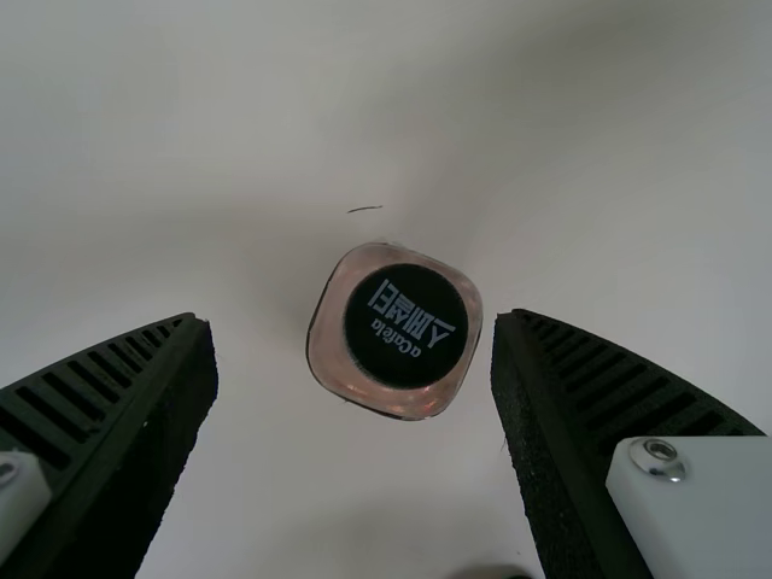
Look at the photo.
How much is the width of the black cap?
The black cap: about 3.9 cm.
